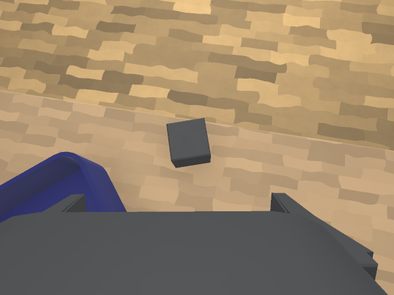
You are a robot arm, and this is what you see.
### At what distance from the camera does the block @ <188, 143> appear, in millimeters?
Approximately 271 millimeters.

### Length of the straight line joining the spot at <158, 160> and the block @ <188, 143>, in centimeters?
Around 6.3 centimeters, point to point.

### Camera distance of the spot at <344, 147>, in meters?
Somewhere near 0.308 meters.

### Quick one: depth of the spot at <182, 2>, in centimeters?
Its depth is about 115.7 centimeters.

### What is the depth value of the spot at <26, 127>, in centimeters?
About 33.4 centimeters.

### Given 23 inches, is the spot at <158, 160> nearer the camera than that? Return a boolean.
true

